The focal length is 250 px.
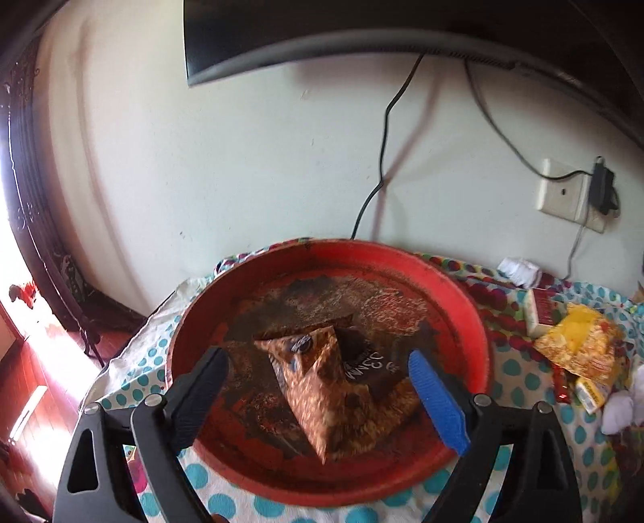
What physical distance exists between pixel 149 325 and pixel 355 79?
2.139 feet

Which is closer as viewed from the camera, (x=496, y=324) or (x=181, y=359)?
(x=181, y=359)

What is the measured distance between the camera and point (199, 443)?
0.137 m

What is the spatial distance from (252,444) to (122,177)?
779 millimetres

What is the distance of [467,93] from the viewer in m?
0.216

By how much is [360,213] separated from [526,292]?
28.7cm

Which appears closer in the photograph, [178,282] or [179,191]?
[179,191]

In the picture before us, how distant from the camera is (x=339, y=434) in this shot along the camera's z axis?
13.7cm

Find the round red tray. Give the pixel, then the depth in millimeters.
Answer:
(467, 306), 235 millimeters

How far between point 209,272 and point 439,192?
1.840 feet

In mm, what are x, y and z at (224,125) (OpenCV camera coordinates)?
(-168, -273, 361)

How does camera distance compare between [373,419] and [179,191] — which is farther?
[179,191]

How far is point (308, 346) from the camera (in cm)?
18.6

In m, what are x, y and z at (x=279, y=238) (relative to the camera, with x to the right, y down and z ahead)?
(-0.073, -0.075, 0.468)

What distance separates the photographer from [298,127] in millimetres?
331

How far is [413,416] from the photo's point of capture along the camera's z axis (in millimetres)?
171

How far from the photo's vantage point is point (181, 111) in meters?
0.360

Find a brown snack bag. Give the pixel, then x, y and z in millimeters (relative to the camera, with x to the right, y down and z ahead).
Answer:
(338, 386), at (14, 75, 159)

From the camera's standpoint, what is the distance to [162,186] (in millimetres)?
492
